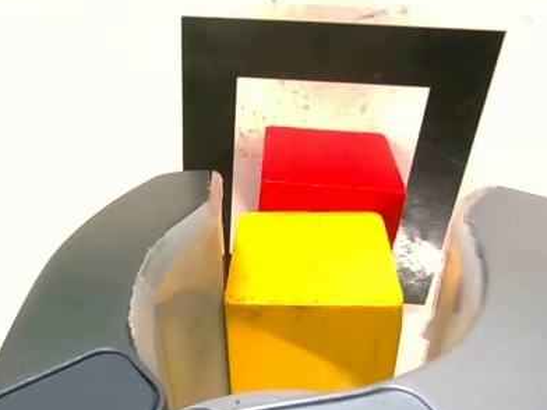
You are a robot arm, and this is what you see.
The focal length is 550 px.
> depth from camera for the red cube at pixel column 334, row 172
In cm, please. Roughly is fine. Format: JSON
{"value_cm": 15}
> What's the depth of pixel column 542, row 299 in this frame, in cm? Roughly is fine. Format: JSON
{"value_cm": 7}
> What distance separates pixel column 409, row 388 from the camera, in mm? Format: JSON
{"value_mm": 62}
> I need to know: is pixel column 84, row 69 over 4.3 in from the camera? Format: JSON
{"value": true}
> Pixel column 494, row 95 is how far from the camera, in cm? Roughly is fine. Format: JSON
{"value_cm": 17}
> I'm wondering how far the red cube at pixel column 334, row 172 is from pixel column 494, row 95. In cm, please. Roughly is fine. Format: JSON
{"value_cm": 6}
